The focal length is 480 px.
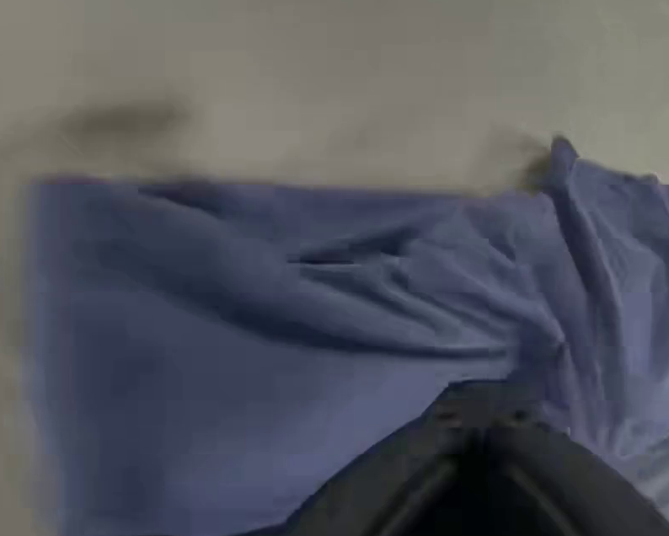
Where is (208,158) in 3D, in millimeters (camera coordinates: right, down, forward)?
(-50, -40, 183)

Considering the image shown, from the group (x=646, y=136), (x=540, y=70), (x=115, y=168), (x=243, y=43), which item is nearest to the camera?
(x=115, y=168)

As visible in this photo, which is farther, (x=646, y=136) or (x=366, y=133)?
(x=646, y=136)

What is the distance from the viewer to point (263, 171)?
0.625ft

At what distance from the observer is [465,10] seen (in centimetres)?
25.8

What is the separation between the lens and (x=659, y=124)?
33.3 centimetres

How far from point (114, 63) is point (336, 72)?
0.332ft

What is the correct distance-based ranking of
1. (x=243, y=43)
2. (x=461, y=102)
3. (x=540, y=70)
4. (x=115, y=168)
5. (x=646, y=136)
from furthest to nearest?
(x=646, y=136) → (x=540, y=70) → (x=461, y=102) → (x=243, y=43) → (x=115, y=168)

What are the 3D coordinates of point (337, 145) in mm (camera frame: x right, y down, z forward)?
(0, -53, 206)

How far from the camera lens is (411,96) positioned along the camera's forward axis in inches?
8.98

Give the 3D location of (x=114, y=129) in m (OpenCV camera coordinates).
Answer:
(-0.087, -0.048, 0.171)

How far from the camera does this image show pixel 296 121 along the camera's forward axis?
0.20 metres

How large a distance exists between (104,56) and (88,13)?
0.02m

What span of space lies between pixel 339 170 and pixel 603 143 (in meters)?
0.21

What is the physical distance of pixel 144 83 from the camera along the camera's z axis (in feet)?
0.58

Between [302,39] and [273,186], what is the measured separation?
81 mm

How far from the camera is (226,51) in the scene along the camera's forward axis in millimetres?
194

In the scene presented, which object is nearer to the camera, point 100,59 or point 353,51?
point 100,59

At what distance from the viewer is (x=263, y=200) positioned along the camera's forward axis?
175mm

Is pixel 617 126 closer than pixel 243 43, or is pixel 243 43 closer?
pixel 243 43

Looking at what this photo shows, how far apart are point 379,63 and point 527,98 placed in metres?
0.10

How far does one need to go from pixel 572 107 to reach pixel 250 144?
0.22 meters

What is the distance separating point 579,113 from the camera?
284 mm
